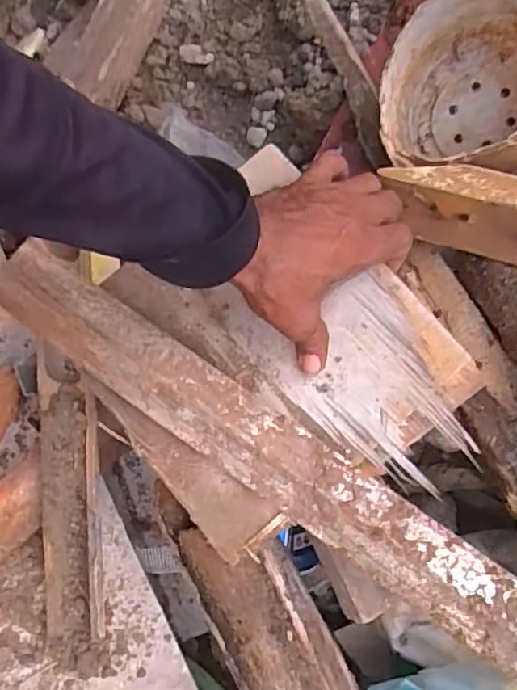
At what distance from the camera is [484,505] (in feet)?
1.652

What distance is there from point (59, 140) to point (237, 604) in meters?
0.321

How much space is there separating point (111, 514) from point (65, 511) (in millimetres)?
47

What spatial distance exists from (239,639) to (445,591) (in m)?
0.154

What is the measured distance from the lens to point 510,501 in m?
0.427

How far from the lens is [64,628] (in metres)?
0.504

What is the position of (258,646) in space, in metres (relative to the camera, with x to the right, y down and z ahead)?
(0.000, 0.216, 0.421)

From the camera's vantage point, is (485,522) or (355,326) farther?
(485,522)

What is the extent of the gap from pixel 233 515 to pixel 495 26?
1.386 ft

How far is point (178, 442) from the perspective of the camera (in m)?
0.435

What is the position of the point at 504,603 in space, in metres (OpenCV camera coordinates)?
(0.156, 0.164, 0.364)

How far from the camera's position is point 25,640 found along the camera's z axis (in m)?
0.513

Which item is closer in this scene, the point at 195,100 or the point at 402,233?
the point at 402,233

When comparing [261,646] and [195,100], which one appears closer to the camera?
[261,646]

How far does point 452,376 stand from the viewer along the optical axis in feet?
1.373

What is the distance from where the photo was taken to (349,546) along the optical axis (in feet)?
1.298

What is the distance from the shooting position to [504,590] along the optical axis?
36.6 cm

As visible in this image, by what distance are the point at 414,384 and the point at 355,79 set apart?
10.97 inches

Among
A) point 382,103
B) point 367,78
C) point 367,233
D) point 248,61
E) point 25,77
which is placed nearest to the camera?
point 25,77

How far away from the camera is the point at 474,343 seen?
0.451 metres

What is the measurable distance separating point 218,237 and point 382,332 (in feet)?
0.519

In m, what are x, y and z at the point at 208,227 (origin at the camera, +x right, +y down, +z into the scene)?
(-0.026, -0.062, 0.329)

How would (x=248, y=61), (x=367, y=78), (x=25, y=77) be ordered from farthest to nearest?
(x=248, y=61), (x=367, y=78), (x=25, y=77)
